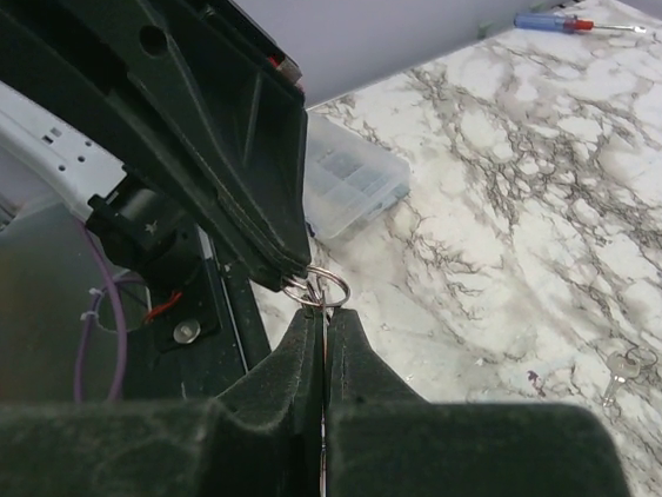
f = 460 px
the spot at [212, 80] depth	17 cm
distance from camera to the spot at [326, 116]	71 cm
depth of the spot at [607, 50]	66 cm
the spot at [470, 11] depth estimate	77 cm
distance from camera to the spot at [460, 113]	64 cm
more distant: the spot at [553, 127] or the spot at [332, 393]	The spot at [553, 127]
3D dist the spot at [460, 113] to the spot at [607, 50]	25 cm
